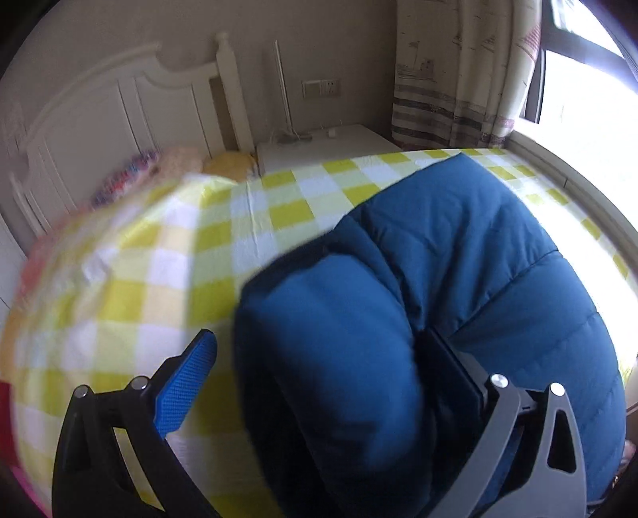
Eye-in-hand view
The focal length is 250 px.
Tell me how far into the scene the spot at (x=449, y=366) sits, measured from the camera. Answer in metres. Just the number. 0.078
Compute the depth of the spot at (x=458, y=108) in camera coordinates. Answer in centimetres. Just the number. 59.9
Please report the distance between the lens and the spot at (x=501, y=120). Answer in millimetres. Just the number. 425
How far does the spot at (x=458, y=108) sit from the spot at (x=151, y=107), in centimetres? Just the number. 117.1
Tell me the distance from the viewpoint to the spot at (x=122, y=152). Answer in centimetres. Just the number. 75.7
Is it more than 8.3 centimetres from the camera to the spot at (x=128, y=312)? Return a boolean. true
